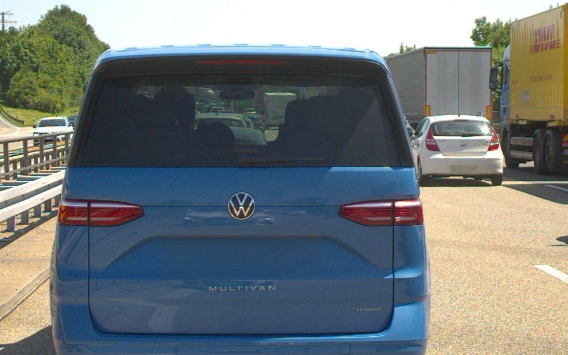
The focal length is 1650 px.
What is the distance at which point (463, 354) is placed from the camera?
10655 millimetres

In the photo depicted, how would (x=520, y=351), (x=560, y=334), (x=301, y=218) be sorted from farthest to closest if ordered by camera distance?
1. (x=560, y=334)
2. (x=520, y=351)
3. (x=301, y=218)

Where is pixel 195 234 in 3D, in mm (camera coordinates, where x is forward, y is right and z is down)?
(7696, -413, 264)

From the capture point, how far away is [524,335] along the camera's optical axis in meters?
11.6

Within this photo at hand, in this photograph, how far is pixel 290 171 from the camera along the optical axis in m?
7.70

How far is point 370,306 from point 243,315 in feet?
1.98

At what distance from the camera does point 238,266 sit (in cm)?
773

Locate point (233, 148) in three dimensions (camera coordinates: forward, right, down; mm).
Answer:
(7838, -239, -136)

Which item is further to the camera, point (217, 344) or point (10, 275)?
point (10, 275)

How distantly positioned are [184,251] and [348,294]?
797 millimetres

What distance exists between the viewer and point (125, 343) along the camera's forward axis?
773 centimetres

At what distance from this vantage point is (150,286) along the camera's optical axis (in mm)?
7730

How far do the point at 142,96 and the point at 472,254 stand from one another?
415 inches

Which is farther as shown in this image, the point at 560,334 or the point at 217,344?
the point at 560,334

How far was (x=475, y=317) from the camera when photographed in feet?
41.4

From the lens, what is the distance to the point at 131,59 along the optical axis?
799 cm

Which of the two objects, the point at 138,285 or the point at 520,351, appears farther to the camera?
the point at 520,351

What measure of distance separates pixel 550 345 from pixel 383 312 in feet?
11.9

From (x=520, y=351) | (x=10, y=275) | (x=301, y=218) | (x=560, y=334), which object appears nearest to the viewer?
(x=301, y=218)

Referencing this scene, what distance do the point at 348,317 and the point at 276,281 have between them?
374mm

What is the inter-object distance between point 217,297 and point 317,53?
1.29 meters

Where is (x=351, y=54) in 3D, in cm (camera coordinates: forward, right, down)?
(818, 34, -60)

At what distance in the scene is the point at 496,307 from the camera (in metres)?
13.3
